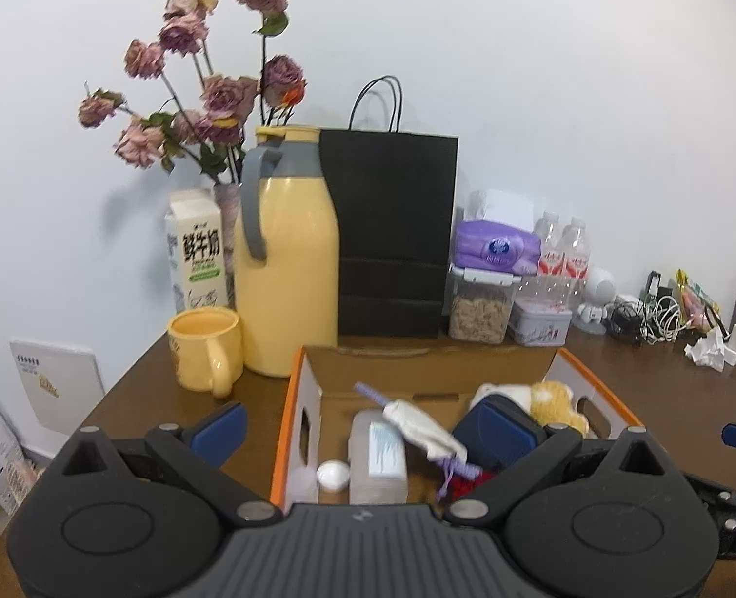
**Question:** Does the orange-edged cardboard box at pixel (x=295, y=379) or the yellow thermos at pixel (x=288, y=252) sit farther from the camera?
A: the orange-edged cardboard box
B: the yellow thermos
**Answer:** B

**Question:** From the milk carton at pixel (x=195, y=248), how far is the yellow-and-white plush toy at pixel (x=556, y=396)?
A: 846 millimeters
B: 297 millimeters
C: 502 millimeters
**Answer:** C

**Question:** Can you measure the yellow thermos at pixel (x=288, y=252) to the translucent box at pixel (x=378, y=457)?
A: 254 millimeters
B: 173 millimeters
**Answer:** A

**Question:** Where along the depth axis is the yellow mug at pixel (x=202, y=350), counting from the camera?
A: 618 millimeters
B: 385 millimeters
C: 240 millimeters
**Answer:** B

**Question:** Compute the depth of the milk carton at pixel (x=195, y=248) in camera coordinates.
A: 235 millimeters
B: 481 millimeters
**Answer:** B

